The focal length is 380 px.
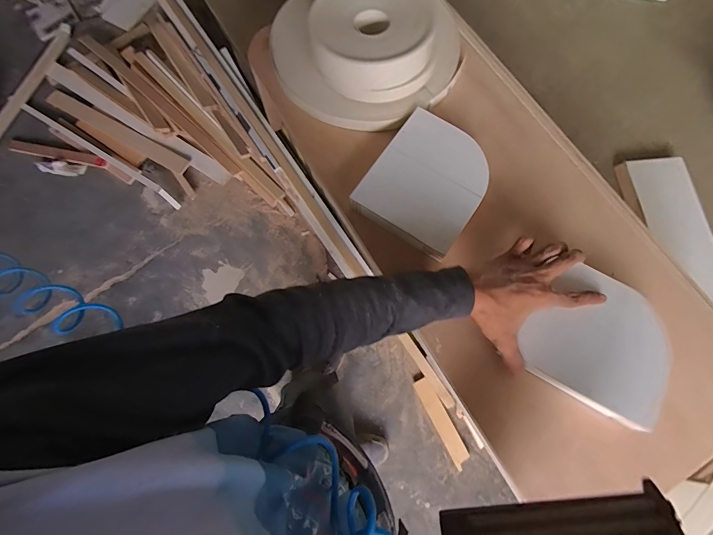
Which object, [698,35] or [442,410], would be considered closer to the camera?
[698,35]

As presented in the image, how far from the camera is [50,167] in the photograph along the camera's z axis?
61.43 inches

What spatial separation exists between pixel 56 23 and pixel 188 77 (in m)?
0.75

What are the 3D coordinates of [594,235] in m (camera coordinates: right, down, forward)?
(0.324, -0.043, 0.521)

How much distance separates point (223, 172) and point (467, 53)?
1.21 meters

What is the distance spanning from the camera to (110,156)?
166.4 cm

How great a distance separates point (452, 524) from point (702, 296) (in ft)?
1.40

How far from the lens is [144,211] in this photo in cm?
155.1

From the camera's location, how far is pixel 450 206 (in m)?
0.52

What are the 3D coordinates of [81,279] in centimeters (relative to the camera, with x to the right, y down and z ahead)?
(-103.7, 4.6, 144.3)

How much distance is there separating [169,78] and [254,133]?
0.43 m

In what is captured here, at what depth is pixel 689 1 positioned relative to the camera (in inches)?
32.82

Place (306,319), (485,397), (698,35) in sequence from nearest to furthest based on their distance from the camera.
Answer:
(306,319)
(485,397)
(698,35)

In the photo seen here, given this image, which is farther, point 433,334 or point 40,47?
point 40,47

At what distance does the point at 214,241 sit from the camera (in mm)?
1519

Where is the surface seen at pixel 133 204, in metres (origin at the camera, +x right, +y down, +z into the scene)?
(-0.907, -0.256, 1.555)

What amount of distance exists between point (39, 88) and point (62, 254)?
78.8 centimetres

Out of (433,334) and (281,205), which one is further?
(281,205)

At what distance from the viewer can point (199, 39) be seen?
1526 millimetres

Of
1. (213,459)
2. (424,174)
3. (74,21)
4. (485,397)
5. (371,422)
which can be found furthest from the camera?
(74,21)

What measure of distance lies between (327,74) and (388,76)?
8.8 centimetres

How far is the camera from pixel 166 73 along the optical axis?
1556mm

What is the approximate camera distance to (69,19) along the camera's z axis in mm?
1696
